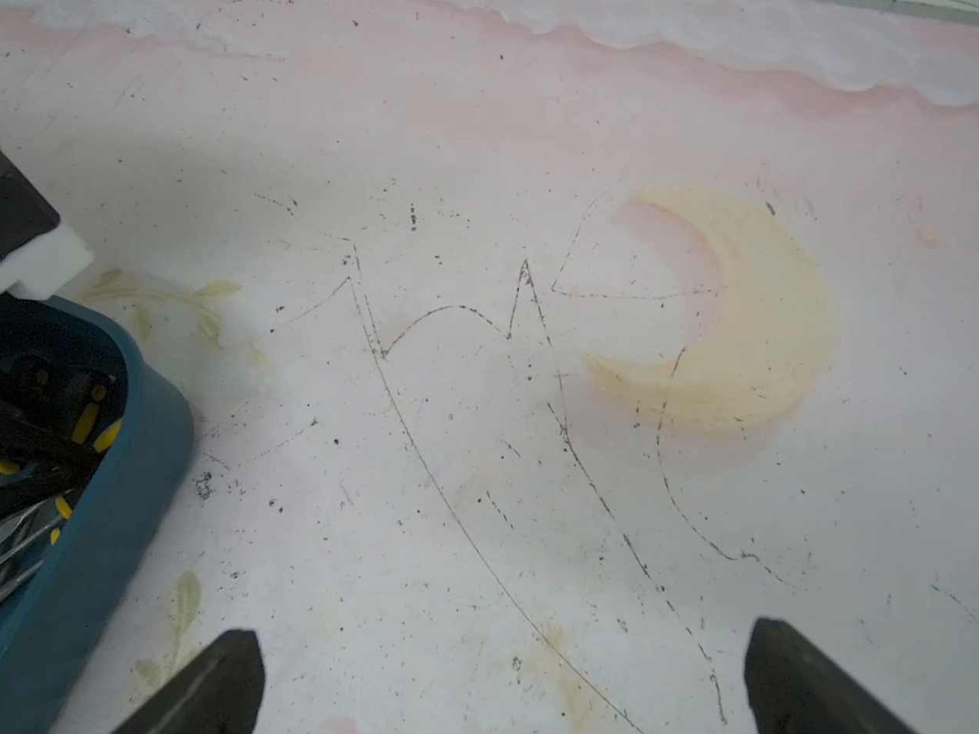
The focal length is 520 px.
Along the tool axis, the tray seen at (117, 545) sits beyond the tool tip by 0.111 m.
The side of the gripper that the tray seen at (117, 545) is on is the left.
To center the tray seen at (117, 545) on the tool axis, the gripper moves 0.174 m to the left and 0.089 m down.
